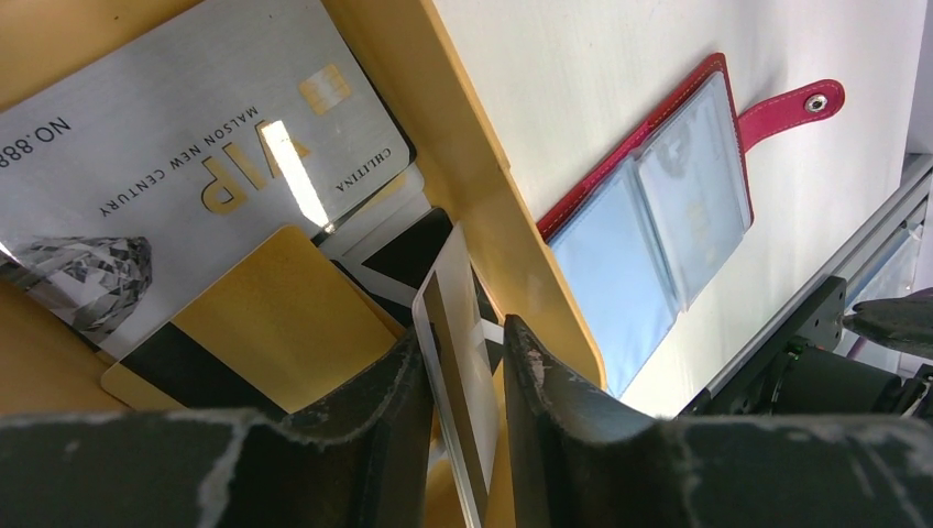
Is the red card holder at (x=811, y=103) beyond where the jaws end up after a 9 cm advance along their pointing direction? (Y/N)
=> Y
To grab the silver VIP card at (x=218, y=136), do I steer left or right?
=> Left
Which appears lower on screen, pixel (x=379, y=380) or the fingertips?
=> Pixel (x=379, y=380)
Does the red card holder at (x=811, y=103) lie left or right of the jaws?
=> Right
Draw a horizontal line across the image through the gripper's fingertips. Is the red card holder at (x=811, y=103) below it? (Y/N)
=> N
